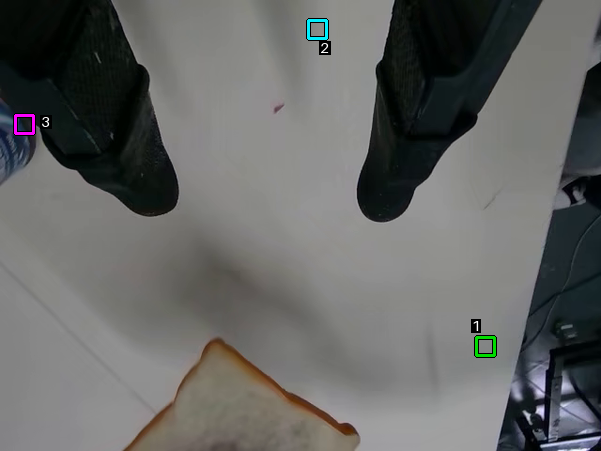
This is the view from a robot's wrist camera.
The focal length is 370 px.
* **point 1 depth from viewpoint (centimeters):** 34.9
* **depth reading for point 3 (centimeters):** 20.2
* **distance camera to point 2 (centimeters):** 18.1
